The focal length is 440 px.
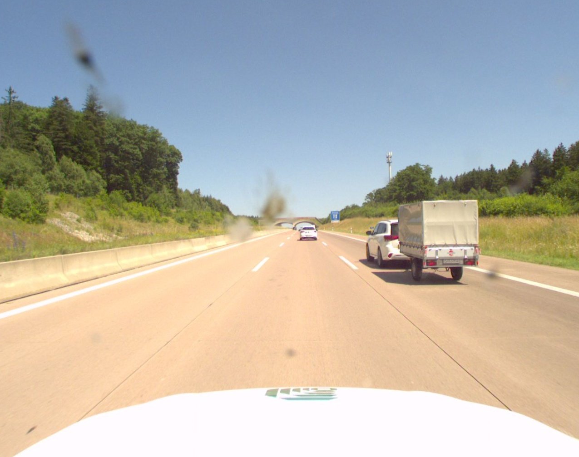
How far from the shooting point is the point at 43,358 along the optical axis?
526 centimetres

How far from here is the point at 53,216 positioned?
6592 cm

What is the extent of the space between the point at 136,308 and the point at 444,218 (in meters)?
6.56

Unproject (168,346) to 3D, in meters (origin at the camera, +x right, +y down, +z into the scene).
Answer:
(-1.51, 1.44, 5.53)

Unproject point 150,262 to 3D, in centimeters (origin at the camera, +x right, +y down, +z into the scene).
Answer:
(-572, 137, 1830)

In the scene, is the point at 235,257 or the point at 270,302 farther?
the point at 235,257

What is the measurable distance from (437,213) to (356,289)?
246 centimetres

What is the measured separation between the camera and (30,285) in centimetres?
1036

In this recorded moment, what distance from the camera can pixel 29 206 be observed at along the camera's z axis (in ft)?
181

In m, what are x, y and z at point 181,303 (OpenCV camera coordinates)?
(-2.13, 1.45, 8.76)

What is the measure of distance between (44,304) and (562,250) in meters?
19.2

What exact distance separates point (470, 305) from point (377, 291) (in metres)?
2.30

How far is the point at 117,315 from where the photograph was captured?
7.69 m

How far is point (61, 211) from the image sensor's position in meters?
72.3

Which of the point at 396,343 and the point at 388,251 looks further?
the point at 388,251

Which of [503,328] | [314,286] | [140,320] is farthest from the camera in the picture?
[314,286]

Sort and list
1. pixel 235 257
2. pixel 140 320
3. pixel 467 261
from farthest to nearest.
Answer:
pixel 235 257 → pixel 467 261 → pixel 140 320

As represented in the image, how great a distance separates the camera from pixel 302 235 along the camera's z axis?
4207 cm

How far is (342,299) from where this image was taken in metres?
8.84

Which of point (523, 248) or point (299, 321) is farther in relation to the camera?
point (523, 248)

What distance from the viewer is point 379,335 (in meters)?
5.99

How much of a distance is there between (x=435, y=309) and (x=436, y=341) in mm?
2041

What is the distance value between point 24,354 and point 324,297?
17.6 feet
